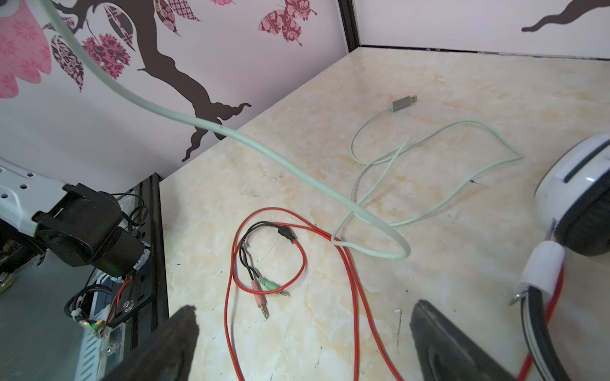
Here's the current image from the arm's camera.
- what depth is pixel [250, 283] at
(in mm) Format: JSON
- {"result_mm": 318}
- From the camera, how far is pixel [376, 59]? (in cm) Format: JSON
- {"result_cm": 62.6}
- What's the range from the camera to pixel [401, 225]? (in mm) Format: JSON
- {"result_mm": 291}
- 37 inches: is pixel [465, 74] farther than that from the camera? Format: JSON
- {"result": false}
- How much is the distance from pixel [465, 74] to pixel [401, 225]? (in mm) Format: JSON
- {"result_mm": 345}
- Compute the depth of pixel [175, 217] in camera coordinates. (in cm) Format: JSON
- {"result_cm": 48.1}
